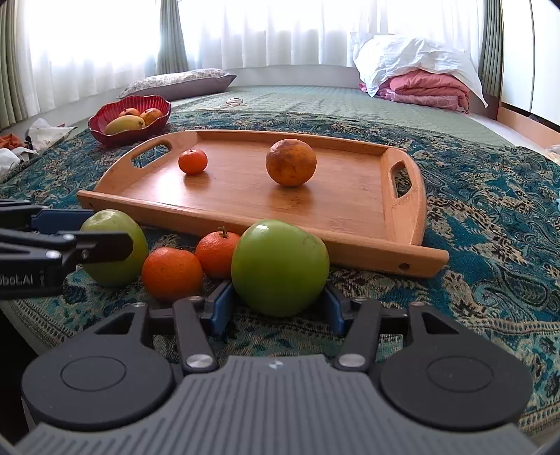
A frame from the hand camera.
Disregarding distance from the camera, which is smaller: the russet orange at (289, 166) or the tangerine? tangerine
In the camera view, which way is the russet orange at (289, 166) from the tangerine: left or right? right
Compared with the tangerine, which side is the green apple on in the image, left or right? right
Which way in the image, up or down, should the robot move the tangerine to put it at the green apple? down
Tell me: is the tangerine closer to or farther from the camera than the green apple? farther
In comparison to the russet orange at (289, 166), how is the green apple placed relative to the camera: farther or closer? closer
In the image, should the russet orange at (289, 166) move up or down to reach the green apple? down
